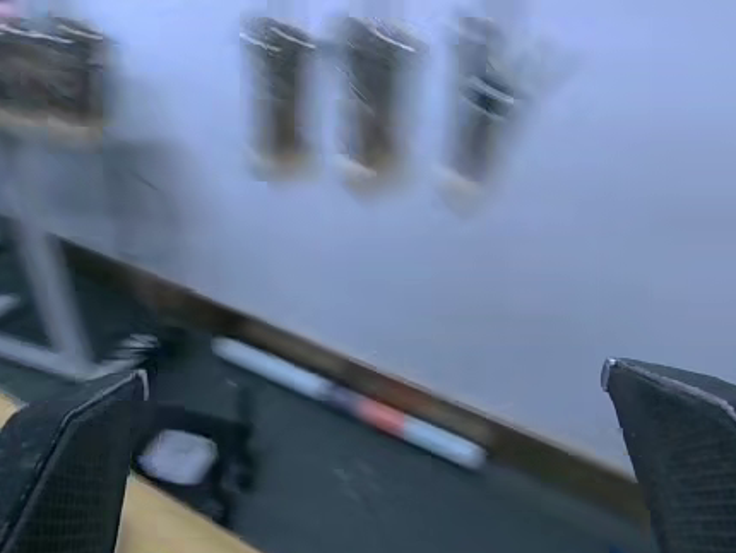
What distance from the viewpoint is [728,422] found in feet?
0.254

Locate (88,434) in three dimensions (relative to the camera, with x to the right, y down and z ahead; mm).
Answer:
(-35, 19, 79)

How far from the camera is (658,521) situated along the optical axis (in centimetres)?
9.4

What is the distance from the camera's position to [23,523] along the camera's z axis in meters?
0.061

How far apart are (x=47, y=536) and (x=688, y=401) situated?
3.04 inches

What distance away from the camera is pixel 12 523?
0.060m

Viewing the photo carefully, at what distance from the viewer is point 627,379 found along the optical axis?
0.104 metres

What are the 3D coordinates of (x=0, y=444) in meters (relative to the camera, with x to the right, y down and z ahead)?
(-0.041, 0.019, 0.070)

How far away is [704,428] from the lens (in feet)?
0.270

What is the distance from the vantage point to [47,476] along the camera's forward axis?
0.067 meters

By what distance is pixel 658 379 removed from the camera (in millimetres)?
95

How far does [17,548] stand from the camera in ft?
0.197

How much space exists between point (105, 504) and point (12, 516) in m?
0.024

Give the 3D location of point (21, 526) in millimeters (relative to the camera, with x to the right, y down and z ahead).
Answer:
(-34, 24, 61)
